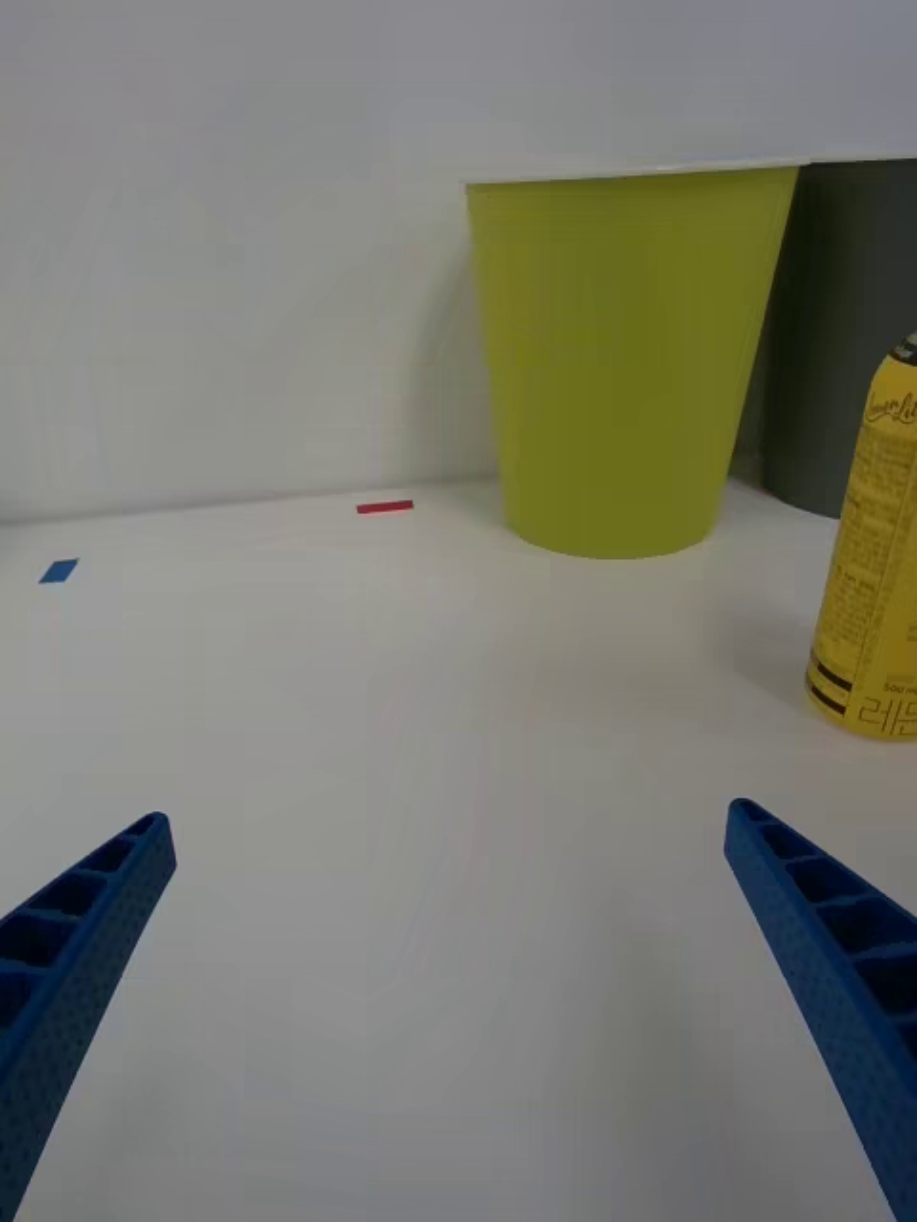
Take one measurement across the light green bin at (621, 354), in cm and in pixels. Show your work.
Actual size ≈ 22.5 cm
Edge pixels: (631, 178), (652, 554)
Size in pixels = √((652 − 631)² + (554 − 178)²) = 377 px
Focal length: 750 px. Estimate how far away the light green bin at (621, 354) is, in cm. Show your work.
Depth = focal length × actual size / size in pixels = 750 × 22.5 / 377 = 44.8 cm
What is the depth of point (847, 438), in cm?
50.9
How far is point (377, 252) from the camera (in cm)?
55.1
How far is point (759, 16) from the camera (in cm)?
51.2
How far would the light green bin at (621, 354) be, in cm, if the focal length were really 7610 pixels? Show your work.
Depth = focal length × actual size / size in pixels = 7610 × 22.5 / 377 = 454.2 cm
